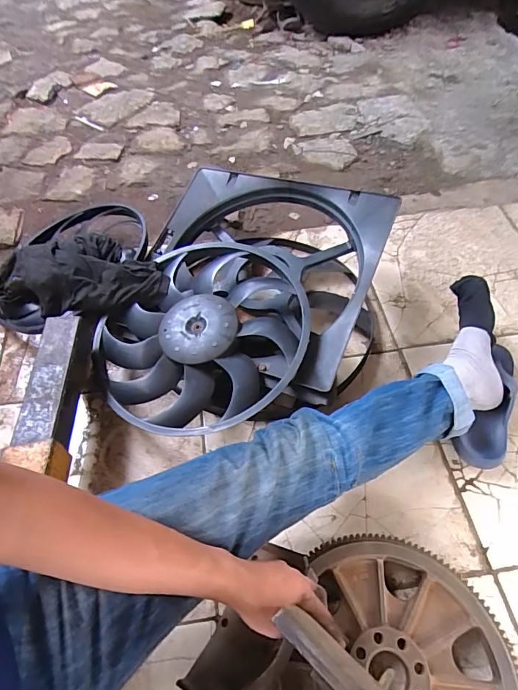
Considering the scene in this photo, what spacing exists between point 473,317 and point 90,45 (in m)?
1.803

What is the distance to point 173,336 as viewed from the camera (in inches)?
30.23

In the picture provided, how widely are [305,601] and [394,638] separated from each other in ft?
0.611

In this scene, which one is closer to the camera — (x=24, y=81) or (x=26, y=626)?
(x=26, y=626)

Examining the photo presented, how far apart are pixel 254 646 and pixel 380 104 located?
1559 mm

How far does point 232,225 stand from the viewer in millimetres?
1092

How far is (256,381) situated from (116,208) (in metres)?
0.586

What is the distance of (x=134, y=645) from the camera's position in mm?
405

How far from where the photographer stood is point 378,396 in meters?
0.651

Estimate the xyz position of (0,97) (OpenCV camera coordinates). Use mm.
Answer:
(-879, -841, 1428)

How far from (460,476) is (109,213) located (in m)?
0.935

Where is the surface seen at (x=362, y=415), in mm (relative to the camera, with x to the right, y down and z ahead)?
(149, 101, 608)

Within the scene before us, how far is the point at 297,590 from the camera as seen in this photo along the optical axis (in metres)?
0.451

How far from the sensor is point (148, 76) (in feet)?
5.204

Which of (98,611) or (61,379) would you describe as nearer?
(98,611)

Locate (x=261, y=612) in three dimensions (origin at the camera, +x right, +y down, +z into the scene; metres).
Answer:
(0.002, 0.273, 0.429)

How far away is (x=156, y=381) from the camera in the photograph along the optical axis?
2.468 feet

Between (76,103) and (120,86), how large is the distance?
0.171m

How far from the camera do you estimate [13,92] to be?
1446 mm

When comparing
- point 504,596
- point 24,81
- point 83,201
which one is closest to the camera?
point 504,596

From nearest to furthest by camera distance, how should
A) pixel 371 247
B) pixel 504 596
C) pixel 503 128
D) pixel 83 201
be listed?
1. pixel 504 596
2. pixel 371 247
3. pixel 83 201
4. pixel 503 128

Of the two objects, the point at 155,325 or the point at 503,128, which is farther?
the point at 503,128

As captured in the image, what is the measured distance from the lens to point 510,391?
2.436 ft
